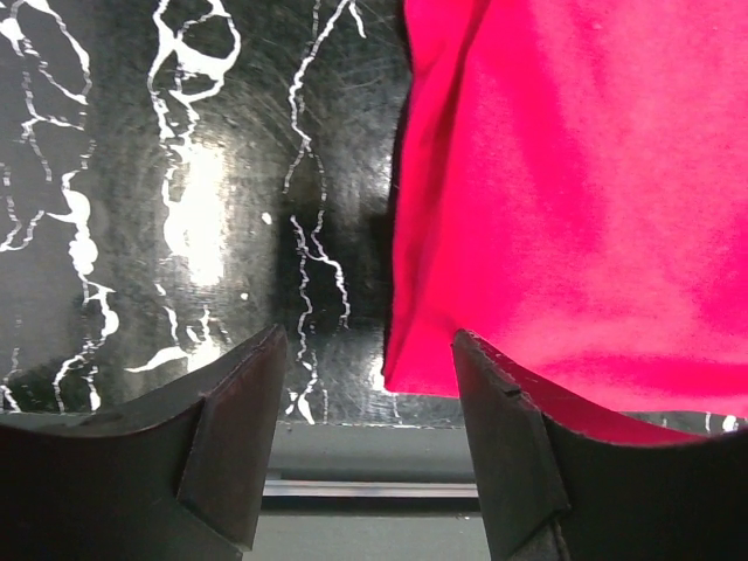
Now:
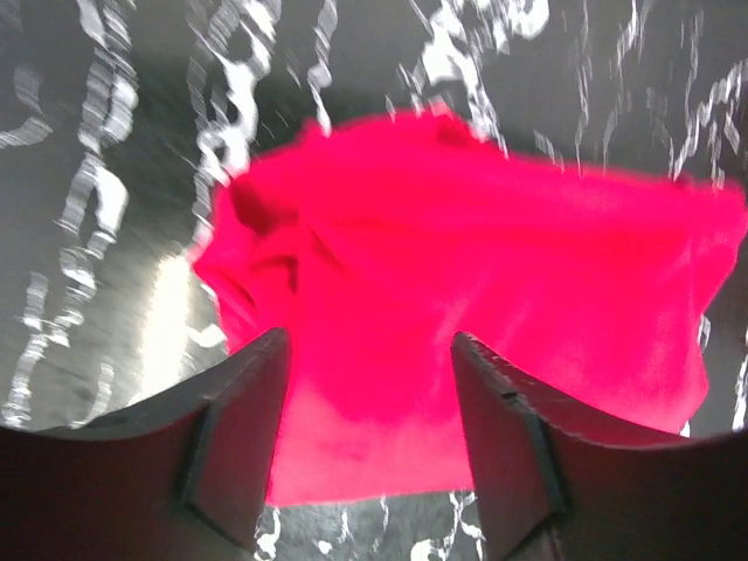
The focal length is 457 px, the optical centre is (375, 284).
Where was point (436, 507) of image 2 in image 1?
out of view
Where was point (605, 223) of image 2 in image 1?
out of view
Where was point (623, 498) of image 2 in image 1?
on the gripper
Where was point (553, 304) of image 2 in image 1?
out of view
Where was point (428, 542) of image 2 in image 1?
out of view
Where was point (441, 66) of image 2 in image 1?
out of view
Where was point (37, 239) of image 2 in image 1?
out of view
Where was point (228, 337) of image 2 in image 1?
out of view
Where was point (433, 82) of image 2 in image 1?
out of view
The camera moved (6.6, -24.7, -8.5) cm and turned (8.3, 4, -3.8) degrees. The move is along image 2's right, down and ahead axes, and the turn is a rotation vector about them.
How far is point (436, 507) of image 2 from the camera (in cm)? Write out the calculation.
In image 1: out of view, so can't triangulate
Depth by eye ~ 25.5 cm
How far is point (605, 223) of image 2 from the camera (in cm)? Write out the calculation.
In image 1: out of view, so can't triangulate
Depth by eye ~ 22.8 cm
